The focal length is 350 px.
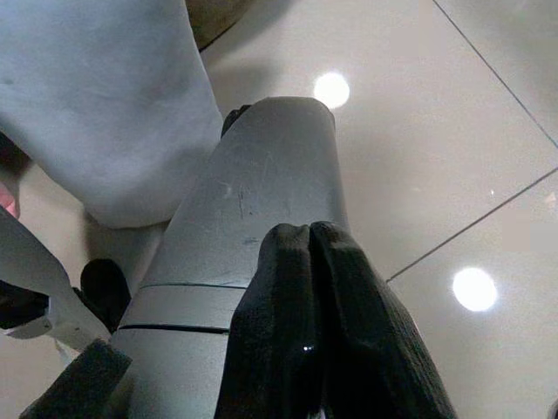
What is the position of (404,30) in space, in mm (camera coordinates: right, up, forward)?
(229, 316, 637)

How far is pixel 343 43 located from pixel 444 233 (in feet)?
1.233

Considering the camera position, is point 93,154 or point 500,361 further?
point 500,361

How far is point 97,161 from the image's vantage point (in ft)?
1.255

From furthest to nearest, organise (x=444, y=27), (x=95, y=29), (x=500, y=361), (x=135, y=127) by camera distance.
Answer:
1. (x=444, y=27)
2. (x=500, y=361)
3. (x=135, y=127)
4. (x=95, y=29)

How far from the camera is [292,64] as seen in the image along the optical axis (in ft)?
2.081

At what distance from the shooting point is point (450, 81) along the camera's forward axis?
0.616m

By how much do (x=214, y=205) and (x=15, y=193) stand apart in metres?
0.635

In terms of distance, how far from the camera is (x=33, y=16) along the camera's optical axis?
260 millimetres

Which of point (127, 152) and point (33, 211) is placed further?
point (33, 211)

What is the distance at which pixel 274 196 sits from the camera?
0.439ft

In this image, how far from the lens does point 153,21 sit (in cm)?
29.7

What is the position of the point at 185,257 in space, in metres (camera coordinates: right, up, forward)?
(-0.031, -0.017, 0.118)

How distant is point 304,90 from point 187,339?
23.07 inches

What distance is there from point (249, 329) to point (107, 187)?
16.56 inches

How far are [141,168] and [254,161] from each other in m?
0.305

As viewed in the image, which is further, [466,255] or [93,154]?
[466,255]

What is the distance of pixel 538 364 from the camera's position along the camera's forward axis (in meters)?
0.539

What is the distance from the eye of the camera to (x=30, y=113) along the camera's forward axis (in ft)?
1.055

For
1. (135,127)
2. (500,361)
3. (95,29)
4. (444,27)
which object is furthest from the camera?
(444,27)

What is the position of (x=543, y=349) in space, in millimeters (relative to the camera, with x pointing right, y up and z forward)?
(406, -219, 542)

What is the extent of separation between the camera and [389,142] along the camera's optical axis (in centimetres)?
60.5

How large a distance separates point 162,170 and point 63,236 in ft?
0.924
